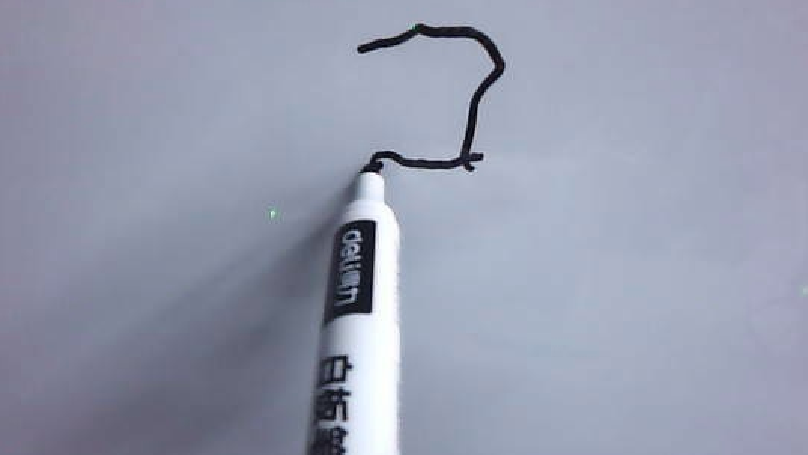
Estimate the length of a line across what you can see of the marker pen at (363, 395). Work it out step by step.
Physical span ≈ 1.3 cm
Edge pixels: (315, 389), (398, 400)
Apparent span = √((398 - 315)² + (400 - 389)²) = 84 px
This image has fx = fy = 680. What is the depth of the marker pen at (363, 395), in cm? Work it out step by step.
Distance from the camera = focal length · physical span / apparent span = 680 · 1.3 / 84 = 10.5 cm
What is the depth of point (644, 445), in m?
0.171
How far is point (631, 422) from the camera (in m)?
0.170
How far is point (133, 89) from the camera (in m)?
0.169
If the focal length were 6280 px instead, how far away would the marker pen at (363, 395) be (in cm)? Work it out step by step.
Distance from the camera = focal length · physical span / apparent span = 6280 · 1.3 / 84 = 97.2 cm
